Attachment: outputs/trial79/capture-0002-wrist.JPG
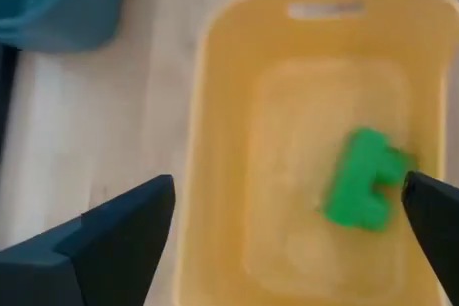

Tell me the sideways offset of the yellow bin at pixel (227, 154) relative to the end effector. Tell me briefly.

32 mm to the left, more or less.

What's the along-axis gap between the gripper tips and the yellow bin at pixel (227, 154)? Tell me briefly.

Around 103 mm to go.

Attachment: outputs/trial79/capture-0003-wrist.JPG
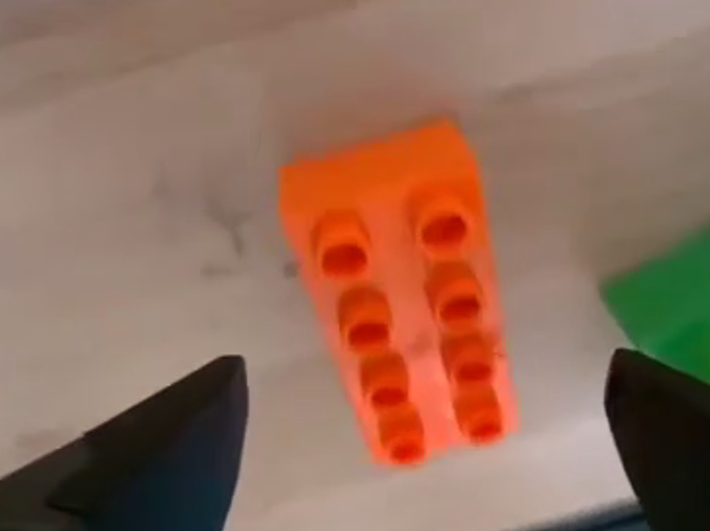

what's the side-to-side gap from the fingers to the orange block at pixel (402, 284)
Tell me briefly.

Something like 2 mm to the left.

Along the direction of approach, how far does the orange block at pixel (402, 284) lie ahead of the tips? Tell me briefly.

20 mm from the fingertips.

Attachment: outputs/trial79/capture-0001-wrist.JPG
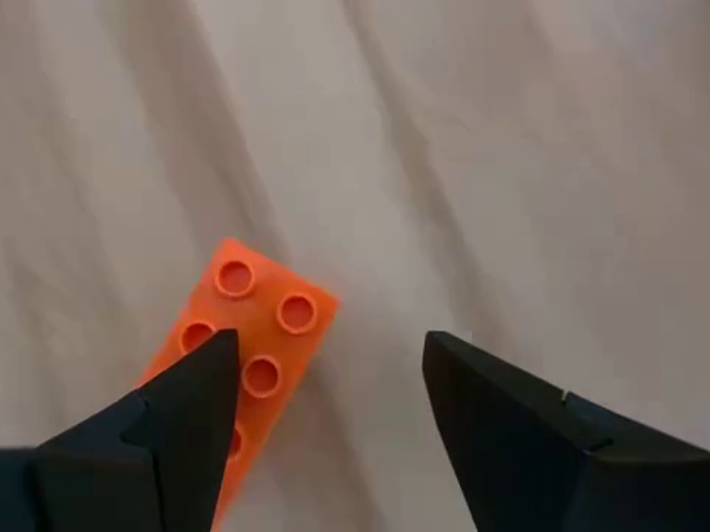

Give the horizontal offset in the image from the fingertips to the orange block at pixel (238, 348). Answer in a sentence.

I'd say 20 mm to the left.

